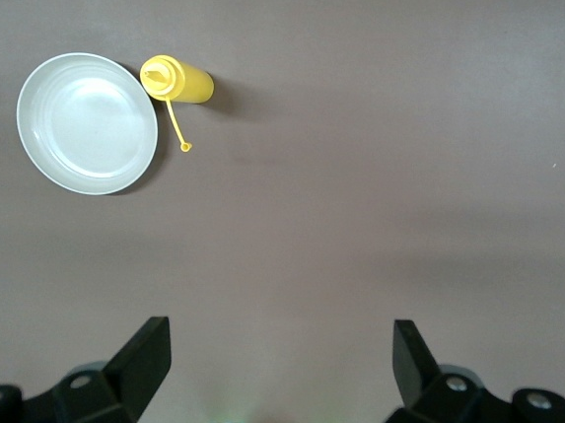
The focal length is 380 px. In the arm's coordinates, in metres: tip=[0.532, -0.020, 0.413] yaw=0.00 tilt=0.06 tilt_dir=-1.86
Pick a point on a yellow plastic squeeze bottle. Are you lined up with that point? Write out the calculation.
Yellow plastic squeeze bottle: pixel (168, 78)
Spot straight below the gripper: (304, 181)
Error right in the picture ≈ -0.140 m
Error up in the picture ≈ 0.135 m
Picture right, in the arm's axes = (cos(yaw), sin(yaw)) = (cos(0.00), sin(0.00)) = (1.000, 0.000)
Picture up, in the arm's axes = (-sin(yaw), cos(yaw)) = (0.000, 1.000)
Move = error right * picture right + error up * picture up = -0.140 * (1.000, 0.000) + 0.135 * (0.000, 1.000) = (-0.140, 0.135) m
Target = tip + move = (0.532, -0.020) + (-0.140, 0.135) = (0.392, 0.115) m
Distance to move = sqrt((-0.140)^2 + 0.135^2) = 0.194 m
Lined up (within 0.02 m)? 0.194 >= 0.02, so no
